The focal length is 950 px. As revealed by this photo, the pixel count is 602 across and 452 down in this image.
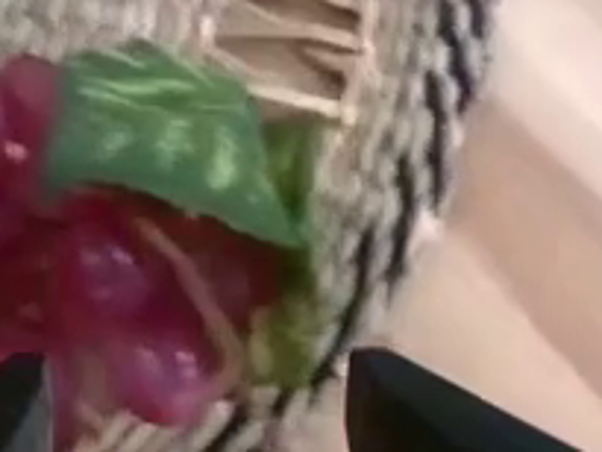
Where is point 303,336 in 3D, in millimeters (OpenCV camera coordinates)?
(0, 20, 180)

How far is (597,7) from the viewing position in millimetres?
243

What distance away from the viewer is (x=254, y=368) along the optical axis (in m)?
0.178

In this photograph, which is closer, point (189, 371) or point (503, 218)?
point (189, 371)

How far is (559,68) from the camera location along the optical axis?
0.236 m

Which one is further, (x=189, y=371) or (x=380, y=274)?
(x=380, y=274)

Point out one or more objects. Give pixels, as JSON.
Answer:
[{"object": "green leaf", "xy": [180, 145]}]

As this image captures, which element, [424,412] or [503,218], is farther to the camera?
[503,218]

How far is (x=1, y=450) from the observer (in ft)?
0.242

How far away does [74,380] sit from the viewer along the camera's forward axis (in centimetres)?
17.5

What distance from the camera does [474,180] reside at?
22.4 centimetres

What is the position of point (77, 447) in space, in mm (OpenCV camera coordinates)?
(-45, 44, 186)

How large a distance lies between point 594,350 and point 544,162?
43mm

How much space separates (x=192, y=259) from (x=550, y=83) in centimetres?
10.8

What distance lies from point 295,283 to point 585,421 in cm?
7.4

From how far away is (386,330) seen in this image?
0.685 ft

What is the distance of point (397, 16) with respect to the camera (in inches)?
8.91

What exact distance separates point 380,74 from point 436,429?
0.145 m
